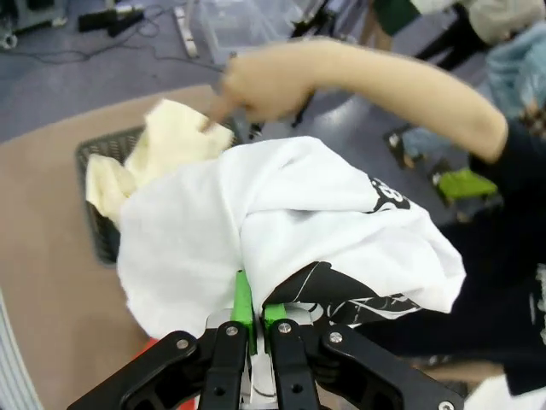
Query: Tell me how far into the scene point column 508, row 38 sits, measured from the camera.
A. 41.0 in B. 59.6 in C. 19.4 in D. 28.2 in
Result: B
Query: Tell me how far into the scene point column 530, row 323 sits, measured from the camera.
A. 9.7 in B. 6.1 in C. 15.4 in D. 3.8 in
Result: C
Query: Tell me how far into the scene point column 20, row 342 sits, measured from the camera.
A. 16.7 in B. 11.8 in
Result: A
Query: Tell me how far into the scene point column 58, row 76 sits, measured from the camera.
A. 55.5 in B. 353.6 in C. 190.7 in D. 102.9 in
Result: A
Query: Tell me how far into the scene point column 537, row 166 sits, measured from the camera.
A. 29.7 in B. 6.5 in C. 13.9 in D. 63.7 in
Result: C
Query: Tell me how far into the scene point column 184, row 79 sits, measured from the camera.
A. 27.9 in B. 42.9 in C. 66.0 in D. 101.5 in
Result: C
